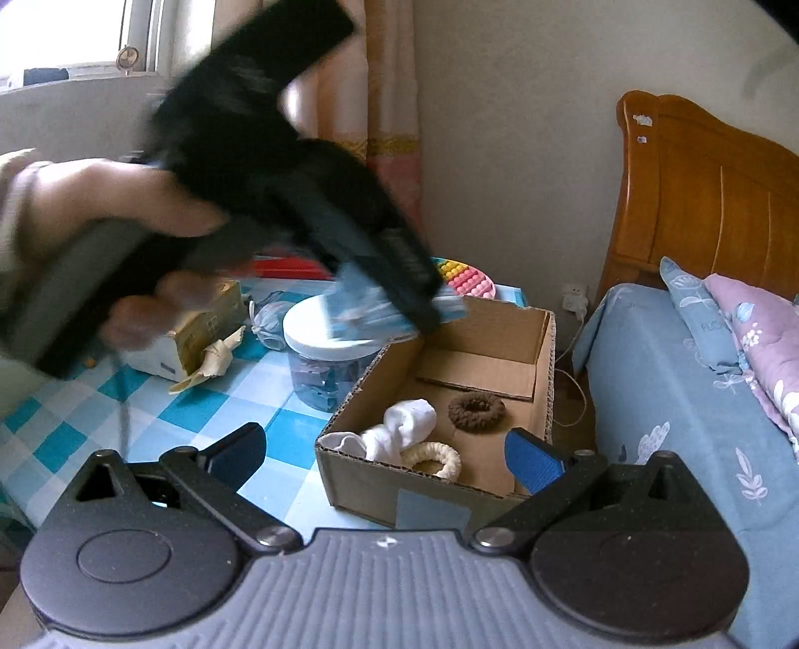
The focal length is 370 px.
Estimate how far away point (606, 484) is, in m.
0.08
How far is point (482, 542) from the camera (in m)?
0.06
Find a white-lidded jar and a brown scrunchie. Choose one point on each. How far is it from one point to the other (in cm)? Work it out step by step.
White-lidded jar: at (325, 366), depth ≈ 30.6 cm
Brown scrunchie: at (473, 411), depth ≈ 32.4 cm
Offset across the image ≈ 13.4 cm
Depth offset = 32.4 - 30.6 = 1.8 cm
Distance = √(offset across the image² + depth offset²) = √(13.4² + 1.8²) = 13.5 cm
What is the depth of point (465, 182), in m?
1.12
